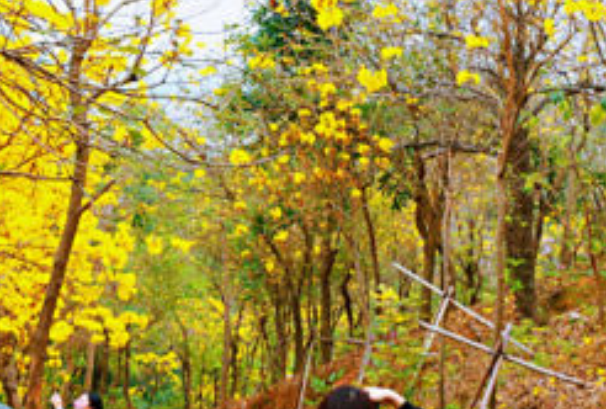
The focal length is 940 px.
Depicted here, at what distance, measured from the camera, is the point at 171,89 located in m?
3.36

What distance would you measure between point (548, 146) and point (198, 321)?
16646 millimetres

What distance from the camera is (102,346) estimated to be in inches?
887

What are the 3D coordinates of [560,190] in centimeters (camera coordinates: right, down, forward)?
(387, -23, 1467)

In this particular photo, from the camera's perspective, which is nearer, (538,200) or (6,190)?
(6,190)

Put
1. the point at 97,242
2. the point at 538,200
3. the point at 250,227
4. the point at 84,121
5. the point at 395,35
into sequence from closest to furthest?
the point at 84,121 < the point at 97,242 < the point at 395,35 < the point at 538,200 < the point at 250,227

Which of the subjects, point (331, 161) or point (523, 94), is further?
point (331, 161)

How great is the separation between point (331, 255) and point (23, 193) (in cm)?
921

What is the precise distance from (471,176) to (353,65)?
4.84 meters

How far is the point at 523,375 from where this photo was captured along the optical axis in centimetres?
874

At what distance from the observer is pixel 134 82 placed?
312 cm

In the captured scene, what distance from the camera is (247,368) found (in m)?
32.0

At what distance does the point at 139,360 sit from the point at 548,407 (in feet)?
81.5

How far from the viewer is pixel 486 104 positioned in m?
9.90

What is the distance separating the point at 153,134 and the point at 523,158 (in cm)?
947

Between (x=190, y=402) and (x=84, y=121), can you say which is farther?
(x=190, y=402)

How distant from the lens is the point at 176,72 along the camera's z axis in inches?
126

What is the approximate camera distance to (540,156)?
42.3 ft

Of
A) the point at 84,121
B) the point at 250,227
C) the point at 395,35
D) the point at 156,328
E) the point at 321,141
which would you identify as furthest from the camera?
the point at 156,328

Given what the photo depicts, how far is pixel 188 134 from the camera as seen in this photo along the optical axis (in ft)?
11.0

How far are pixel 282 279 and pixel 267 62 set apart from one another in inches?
579

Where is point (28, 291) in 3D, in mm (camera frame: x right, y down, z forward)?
(-2348, 745, 7978)

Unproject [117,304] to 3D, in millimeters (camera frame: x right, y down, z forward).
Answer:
(-3593, 1910, 18133)
